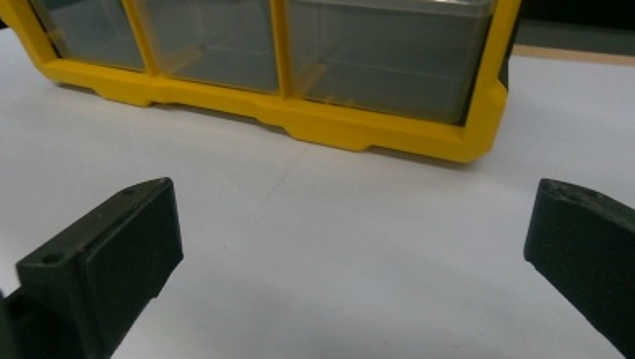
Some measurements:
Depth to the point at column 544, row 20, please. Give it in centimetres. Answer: Roughly 123.1 centimetres
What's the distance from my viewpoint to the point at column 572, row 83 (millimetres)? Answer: Roughly 298 millimetres
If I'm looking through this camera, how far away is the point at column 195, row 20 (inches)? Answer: Roughly 9.5 inches
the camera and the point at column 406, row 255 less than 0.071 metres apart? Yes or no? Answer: No
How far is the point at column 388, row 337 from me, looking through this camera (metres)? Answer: Roughly 0.144 metres
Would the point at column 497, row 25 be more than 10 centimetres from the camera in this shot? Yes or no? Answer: Yes
